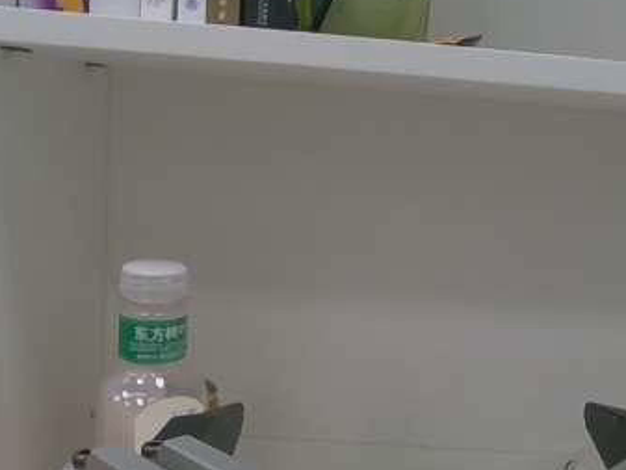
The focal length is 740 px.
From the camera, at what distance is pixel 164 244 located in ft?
2.201

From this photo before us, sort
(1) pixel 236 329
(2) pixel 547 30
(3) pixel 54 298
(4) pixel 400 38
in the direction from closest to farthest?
1. (4) pixel 400 38
2. (3) pixel 54 298
3. (2) pixel 547 30
4. (1) pixel 236 329

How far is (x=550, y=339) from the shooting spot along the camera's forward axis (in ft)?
2.193

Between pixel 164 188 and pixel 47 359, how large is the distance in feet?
0.600

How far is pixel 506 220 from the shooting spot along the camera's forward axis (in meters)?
0.653

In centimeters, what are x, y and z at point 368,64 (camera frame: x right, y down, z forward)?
(3.1, -9.3, 40.0)

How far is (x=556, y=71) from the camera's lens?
395 mm

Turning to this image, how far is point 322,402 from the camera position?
2.257ft

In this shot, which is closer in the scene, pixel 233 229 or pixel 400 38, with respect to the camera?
pixel 400 38

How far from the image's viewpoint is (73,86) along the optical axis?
565 millimetres

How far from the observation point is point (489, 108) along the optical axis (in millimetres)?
639

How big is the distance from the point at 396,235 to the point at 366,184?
53 mm

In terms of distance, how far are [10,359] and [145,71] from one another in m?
0.273

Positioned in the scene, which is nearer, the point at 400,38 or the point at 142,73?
the point at 400,38

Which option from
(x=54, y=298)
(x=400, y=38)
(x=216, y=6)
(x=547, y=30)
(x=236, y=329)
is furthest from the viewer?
(x=236, y=329)

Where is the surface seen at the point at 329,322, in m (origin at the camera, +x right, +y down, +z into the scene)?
(0.016, 0.080, 0.676)

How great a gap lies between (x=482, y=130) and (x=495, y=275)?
13.3 cm

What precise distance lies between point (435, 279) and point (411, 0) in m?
0.264

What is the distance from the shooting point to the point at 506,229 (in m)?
0.654

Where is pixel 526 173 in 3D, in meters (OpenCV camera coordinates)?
(0.192, -0.055, 0.645)

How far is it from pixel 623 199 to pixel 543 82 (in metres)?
0.297

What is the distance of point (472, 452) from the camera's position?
2.240 feet
